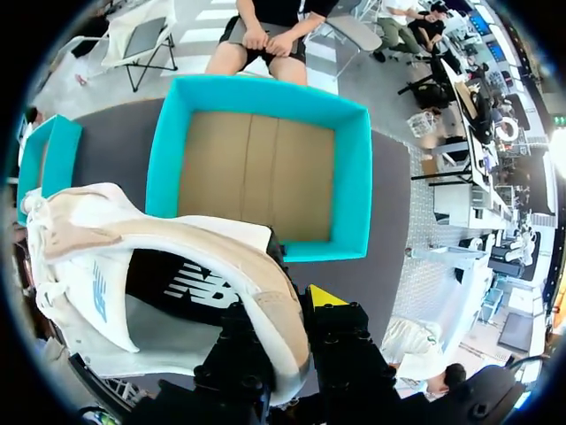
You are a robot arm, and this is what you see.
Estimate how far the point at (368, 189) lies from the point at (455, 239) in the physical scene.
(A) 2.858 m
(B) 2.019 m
A
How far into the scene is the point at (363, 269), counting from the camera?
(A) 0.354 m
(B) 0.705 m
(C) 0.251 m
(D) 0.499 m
D
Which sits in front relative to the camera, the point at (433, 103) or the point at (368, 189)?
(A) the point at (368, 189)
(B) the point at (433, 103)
A
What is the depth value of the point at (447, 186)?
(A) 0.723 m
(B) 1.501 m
B
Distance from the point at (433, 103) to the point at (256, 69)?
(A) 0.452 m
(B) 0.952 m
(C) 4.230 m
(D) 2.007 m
D
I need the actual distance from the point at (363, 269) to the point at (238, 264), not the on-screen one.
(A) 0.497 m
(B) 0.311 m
A
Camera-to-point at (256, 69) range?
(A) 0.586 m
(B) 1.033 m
B
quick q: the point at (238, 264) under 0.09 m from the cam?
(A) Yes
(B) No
A
